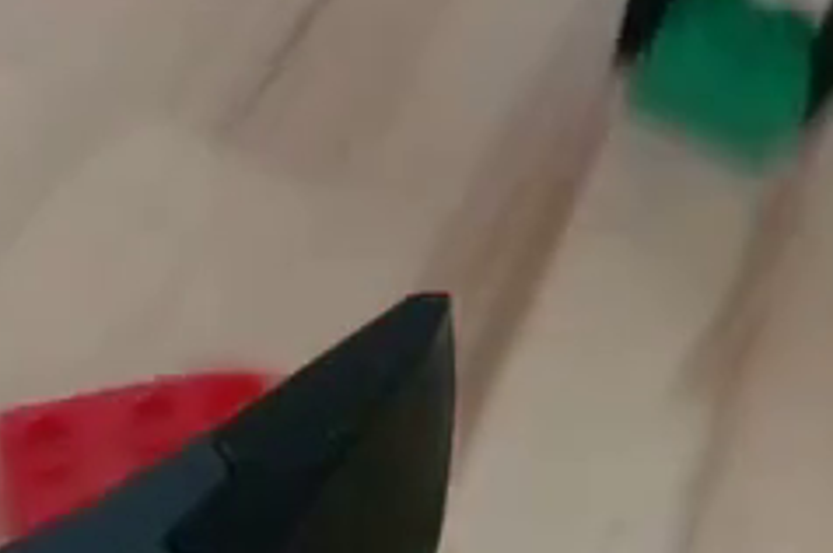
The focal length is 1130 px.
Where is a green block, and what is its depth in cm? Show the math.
Position in the image: (726, 68)
Endpoints: (660, 32), (807, 106)
Size in the image = sqrt((807 - 660)^2 + (106 - 32)^2) = 165 px
Real size: about 3.2 cm
Depth = focal length * real size / size in the image = 1130 * 3.2 / 165 = 21.9 cm
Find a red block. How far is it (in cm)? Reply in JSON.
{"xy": [71, 446], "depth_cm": 17.1}
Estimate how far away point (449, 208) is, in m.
0.235
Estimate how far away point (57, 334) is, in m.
0.198
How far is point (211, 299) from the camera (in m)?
0.210
